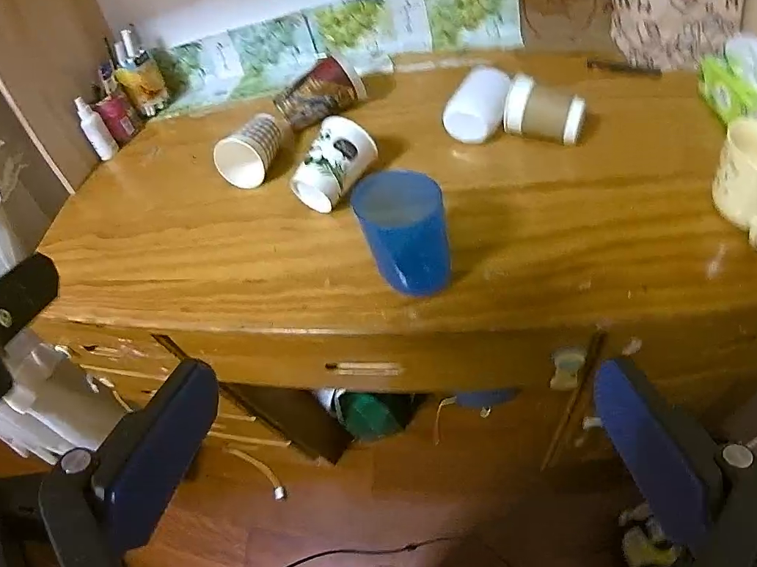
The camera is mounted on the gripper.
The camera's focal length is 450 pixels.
Depth-wise, the cream mug at (x=745, y=157) or the printed cup at (x=244, y=157): which comes first?
=> cream mug
Edge to edge, how wide is the white cup at (x=472, y=114)? [millimeters] Just the number.
=> 63
